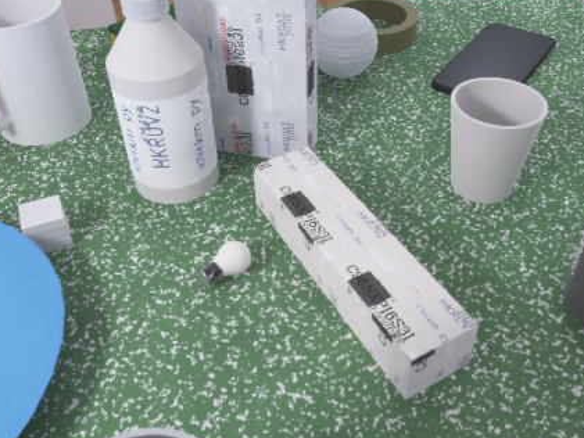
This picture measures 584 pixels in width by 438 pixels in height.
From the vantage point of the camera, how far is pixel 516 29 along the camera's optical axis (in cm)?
66.5

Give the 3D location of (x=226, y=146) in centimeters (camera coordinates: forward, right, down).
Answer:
(52.4, -5.4, -6.1)

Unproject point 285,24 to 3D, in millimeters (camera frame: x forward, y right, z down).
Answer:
(433, -5, -137)

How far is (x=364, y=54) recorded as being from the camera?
0.575m

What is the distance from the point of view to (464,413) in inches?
13.68

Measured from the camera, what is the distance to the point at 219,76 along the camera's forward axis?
47.8cm

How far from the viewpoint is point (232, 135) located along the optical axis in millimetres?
514

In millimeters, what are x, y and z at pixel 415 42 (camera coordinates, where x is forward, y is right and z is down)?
(666, 134, -193)

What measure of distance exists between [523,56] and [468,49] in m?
0.056

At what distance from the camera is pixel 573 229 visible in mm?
449

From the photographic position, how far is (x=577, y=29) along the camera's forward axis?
679mm

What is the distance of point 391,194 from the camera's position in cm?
48.3

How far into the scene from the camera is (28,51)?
1.601ft
